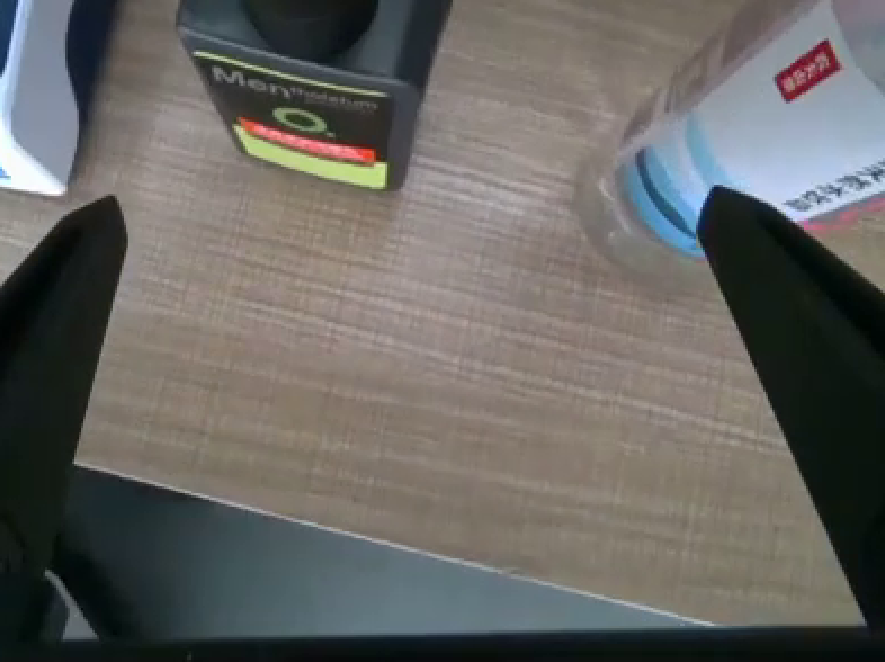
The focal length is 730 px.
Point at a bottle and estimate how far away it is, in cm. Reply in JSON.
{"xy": [316, 5], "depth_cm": 15.3}
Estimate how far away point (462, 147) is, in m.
0.273
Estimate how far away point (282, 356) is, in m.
0.260
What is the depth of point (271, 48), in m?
0.173
